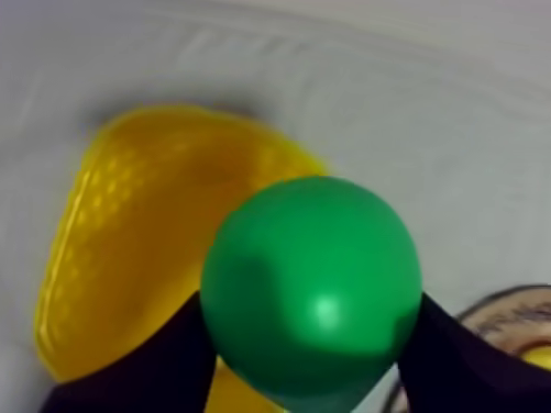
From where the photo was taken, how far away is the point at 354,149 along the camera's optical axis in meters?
0.396

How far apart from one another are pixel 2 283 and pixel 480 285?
1.613 ft

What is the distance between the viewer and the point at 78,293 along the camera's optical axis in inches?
12.26

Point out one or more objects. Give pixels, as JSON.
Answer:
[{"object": "yellow basket", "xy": [134, 242]}, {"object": "green pear", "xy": [311, 288]}]

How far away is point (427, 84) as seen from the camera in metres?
0.406

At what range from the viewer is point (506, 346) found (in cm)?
35.6

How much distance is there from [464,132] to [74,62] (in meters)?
0.425

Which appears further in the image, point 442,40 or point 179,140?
point 442,40

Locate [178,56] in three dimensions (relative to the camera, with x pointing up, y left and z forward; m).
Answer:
(0.154, 0.101, 0.411)

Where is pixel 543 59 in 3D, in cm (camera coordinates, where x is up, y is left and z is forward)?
(17.3, -31.0, 40.1)

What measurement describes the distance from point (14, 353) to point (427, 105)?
1.650 ft

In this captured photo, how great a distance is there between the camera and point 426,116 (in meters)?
0.401

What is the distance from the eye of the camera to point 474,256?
1.246 ft

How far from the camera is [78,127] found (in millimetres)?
404

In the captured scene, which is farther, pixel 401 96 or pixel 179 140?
pixel 401 96

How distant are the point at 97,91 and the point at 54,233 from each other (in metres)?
0.153

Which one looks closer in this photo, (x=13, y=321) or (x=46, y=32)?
(x=13, y=321)

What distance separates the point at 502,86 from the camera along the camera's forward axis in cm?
40.6
